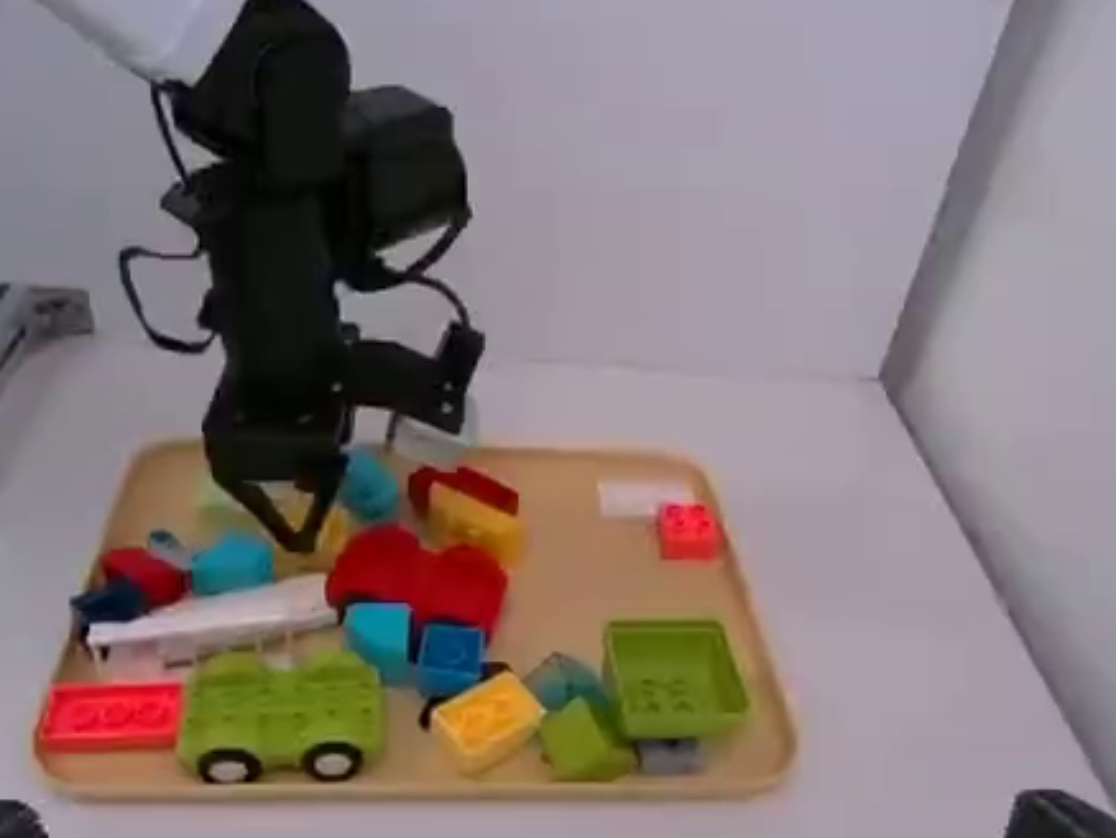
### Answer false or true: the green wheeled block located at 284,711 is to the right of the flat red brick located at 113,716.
True

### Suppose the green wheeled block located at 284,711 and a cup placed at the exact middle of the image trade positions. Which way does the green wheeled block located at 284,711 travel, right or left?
Right

